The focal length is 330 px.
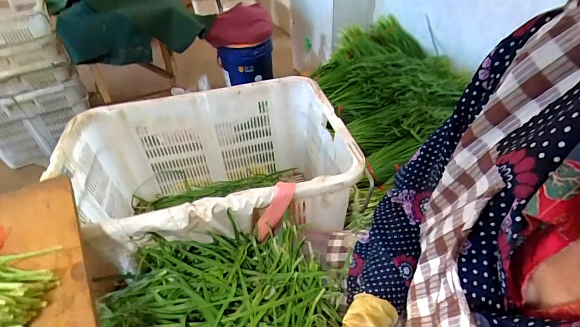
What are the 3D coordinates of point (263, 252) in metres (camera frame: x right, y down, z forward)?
(-0.051, 0.170, 0.634)

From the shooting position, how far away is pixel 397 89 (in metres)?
1.112

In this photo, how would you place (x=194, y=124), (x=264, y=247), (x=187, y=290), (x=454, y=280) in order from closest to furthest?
(x=454, y=280)
(x=187, y=290)
(x=264, y=247)
(x=194, y=124)

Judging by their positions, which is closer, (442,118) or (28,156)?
(442,118)

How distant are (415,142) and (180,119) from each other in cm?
70.3

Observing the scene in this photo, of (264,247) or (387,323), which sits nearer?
(387,323)

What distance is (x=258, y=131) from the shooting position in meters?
1.097

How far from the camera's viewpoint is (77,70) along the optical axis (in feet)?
4.698

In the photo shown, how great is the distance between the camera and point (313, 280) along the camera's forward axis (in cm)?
57.6

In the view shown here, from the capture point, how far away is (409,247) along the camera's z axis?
15.53 inches

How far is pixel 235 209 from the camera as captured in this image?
62.3 centimetres

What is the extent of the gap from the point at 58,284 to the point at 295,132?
809 millimetres

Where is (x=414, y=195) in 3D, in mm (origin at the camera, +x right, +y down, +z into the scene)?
(148, 38, 394)

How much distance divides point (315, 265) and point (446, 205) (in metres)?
0.344

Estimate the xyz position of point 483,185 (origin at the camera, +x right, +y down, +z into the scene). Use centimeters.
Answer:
(14.1, 1.6, 24.2)

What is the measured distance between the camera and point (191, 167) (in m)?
1.103

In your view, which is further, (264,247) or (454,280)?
(264,247)

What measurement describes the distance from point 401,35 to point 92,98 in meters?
1.603

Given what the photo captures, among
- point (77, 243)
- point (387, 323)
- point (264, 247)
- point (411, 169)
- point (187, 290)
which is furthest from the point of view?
point (264, 247)

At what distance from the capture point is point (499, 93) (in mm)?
224

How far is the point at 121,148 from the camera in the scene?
3.209ft

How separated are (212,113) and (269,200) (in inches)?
18.78

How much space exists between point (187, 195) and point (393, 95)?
0.778 metres
